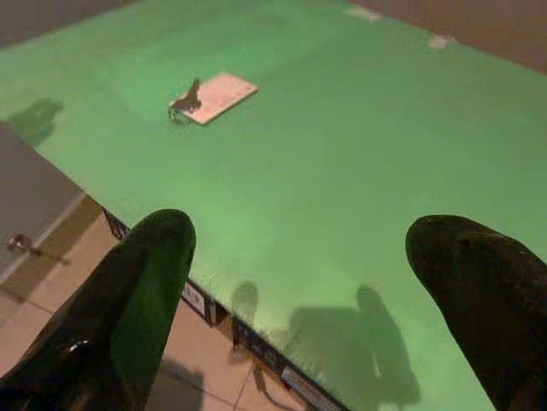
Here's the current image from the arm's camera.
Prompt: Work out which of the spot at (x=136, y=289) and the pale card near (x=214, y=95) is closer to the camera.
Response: the spot at (x=136, y=289)

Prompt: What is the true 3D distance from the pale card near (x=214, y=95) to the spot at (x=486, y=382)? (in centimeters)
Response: ~31.9 cm

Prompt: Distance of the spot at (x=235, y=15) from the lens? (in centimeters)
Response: ~46.3 cm

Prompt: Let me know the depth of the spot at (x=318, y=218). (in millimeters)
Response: ~253 mm

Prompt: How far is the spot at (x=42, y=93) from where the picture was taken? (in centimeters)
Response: ~33.5 cm

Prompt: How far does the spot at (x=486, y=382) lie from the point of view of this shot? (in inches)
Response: ~2.9 in

